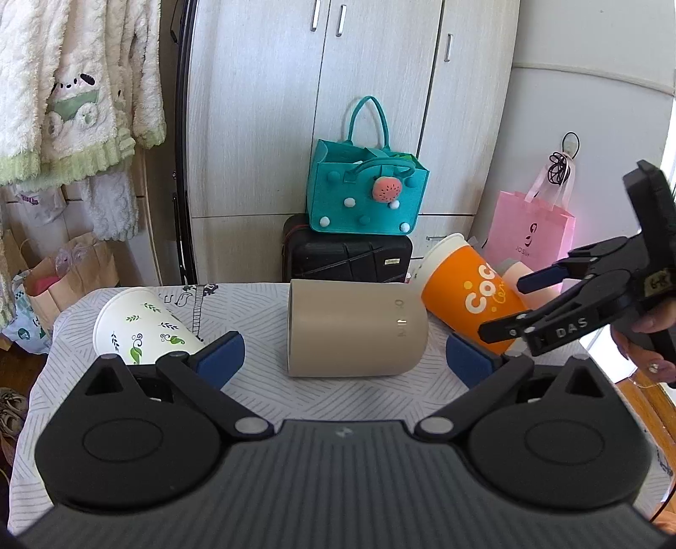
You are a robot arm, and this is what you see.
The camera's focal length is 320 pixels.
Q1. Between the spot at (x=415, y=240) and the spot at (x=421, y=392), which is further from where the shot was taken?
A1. The spot at (x=415, y=240)

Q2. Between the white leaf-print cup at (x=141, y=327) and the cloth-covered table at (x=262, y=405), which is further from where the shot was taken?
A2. The cloth-covered table

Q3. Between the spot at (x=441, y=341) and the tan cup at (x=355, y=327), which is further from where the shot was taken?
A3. The spot at (x=441, y=341)

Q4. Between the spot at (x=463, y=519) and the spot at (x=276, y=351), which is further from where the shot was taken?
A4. The spot at (x=276, y=351)

